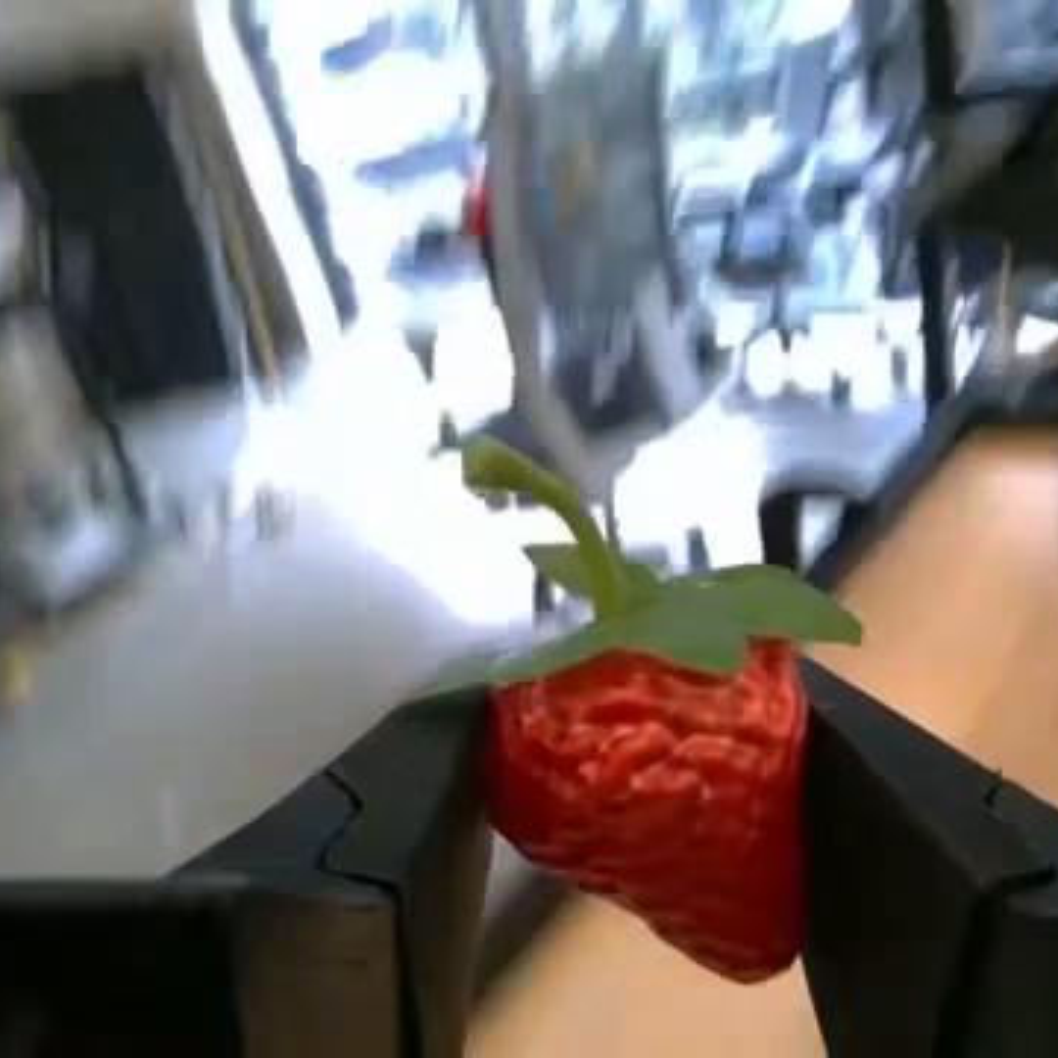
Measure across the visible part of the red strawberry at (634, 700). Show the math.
Physical span ≈ 3.3 cm
Endpoints: (558, 874), (688, 578)
Span in the image = √((688 − 558)² + (874 − 578)²) = 323 px
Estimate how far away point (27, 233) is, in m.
3.46
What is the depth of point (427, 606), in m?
2.47
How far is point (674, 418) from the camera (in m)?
1.69
